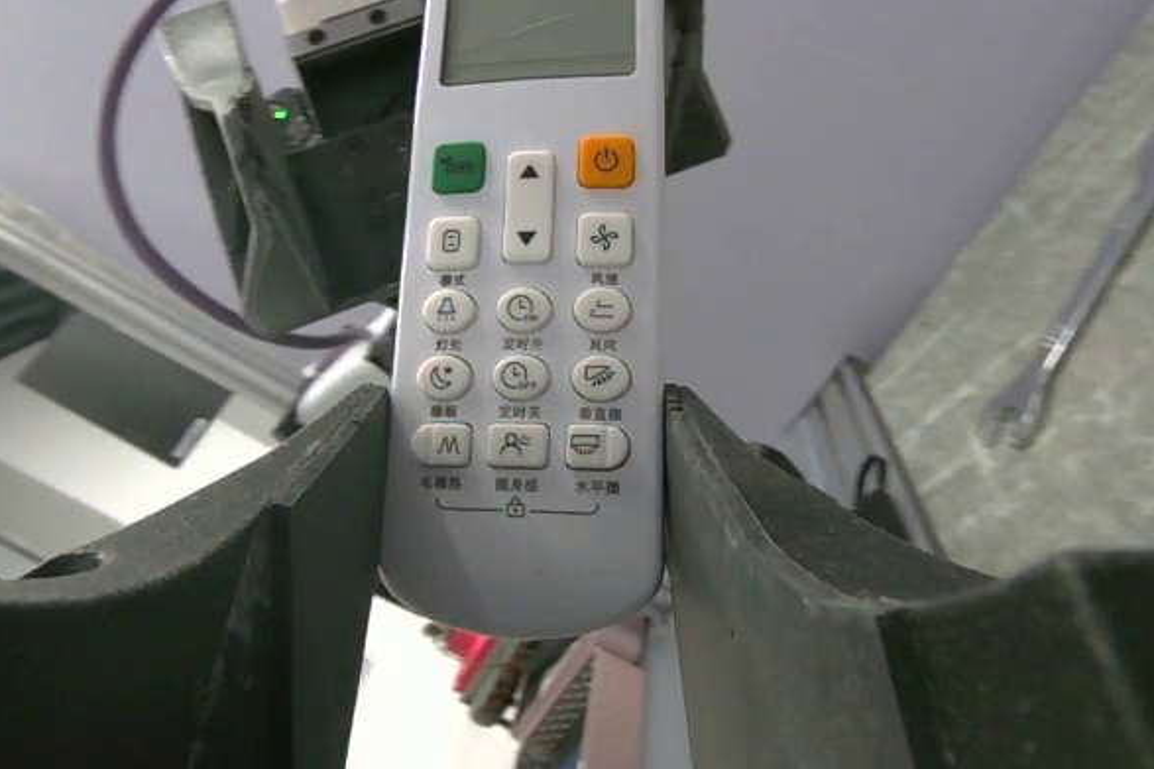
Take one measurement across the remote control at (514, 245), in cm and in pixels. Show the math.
Real size ≈ 4.1 cm
Opposite edges: (404, 245), (658, 247)
Apparent size = sqrt((658 - 404)^2 + (247 - 245)^2) = 254 px
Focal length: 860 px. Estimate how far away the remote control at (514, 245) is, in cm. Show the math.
Distance from the camera = focal length * real size / apparent size = 860 * 4.1 / 254 = 13.9 cm
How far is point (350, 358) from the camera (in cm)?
47.6
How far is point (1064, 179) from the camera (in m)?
0.58
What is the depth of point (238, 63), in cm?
23.0
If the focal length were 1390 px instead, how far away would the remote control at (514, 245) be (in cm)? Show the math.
Distance from the camera = focal length * real size / apparent size = 1390 * 4.1 / 254 = 22.4 cm
